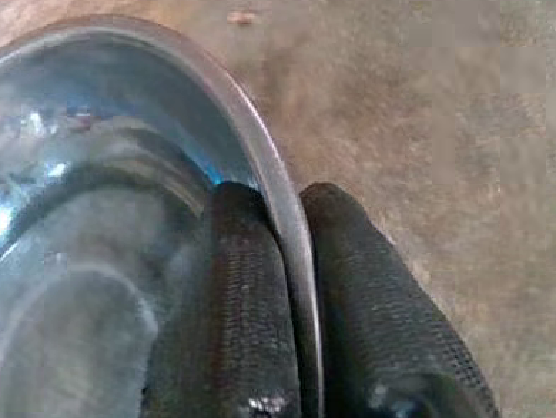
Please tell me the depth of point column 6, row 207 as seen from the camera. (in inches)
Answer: 6.5 inches
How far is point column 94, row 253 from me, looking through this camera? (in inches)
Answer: 6.0 inches
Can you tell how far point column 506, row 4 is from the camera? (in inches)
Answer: 5.7 inches
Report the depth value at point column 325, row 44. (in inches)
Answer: 6.5 inches
